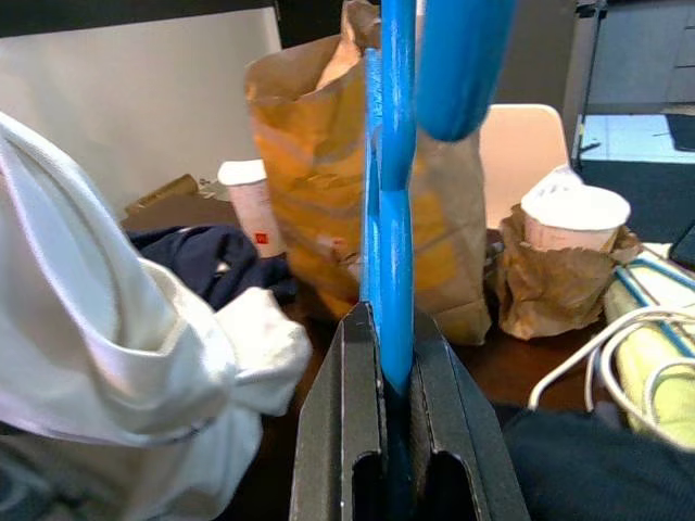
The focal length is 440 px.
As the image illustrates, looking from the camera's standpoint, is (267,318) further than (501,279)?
No

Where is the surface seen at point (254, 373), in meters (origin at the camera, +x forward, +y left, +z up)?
(0.281, 0.059, -0.076)

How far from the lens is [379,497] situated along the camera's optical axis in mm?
65

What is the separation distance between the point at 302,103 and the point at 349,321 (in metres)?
0.213

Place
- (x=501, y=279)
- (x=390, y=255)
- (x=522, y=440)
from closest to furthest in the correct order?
(x=390, y=255), (x=522, y=440), (x=501, y=279)

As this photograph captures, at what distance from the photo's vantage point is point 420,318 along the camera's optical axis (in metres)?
0.093

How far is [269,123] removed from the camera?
1.020 ft

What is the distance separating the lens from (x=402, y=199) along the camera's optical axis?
3.00 inches

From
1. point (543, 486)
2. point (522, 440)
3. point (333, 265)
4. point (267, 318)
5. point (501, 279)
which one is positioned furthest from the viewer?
point (501, 279)

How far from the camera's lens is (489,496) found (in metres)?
0.058

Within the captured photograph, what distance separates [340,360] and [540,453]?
147mm

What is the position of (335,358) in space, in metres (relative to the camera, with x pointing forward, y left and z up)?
(0.080, 0.002, -0.019)

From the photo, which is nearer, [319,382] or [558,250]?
[319,382]

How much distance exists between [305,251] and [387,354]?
0.314 metres

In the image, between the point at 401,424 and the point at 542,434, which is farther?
the point at 542,434

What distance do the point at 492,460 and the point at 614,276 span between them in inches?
16.53

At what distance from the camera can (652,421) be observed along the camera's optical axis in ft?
0.947

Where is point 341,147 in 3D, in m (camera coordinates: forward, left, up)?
(0.290, 0.003, 0.071)

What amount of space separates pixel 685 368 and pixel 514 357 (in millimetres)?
121

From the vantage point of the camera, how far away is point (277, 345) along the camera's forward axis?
12.02 inches

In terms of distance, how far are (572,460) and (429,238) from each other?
0.618 ft

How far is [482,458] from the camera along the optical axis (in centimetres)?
6.3

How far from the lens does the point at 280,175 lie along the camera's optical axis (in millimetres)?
326
